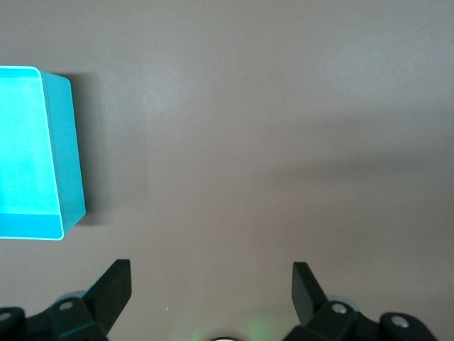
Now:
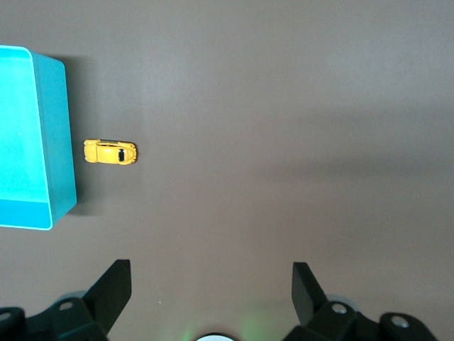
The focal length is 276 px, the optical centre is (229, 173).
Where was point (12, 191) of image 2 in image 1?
[24, 205]
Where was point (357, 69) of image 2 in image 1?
[346, 71]
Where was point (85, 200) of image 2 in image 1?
[93, 211]
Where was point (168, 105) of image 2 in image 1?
[167, 115]
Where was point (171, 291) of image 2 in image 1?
[178, 297]
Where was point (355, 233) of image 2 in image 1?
[357, 231]
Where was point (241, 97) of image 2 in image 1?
[236, 104]
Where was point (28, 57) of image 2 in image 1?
[37, 76]
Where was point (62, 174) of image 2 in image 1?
[70, 186]
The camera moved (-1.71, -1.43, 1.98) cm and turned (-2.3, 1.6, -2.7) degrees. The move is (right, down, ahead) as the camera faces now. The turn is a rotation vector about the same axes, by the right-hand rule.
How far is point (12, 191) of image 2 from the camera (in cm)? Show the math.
Same point in image 1: (24, 205)
Lens distortion: small
Corrected for the turn = (24, 205) rotated by (2.3, -1.6, 2.7) degrees = (11, 184)
Parallax in y = 184 - 191 = -7 px, too small to triangulate
Depth by eye ≈ 60.8 cm
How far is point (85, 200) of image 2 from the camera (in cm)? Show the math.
Same point in image 1: (93, 211)
Lens distortion: small
Corrected for the turn = (93, 211) rotated by (2.3, -1.6, 2.7) degrees = (82, 194)
Parallax in y = 194 - 200 = -6 px, too small to triangulate
Depth by eye ≈ 60.8 cm
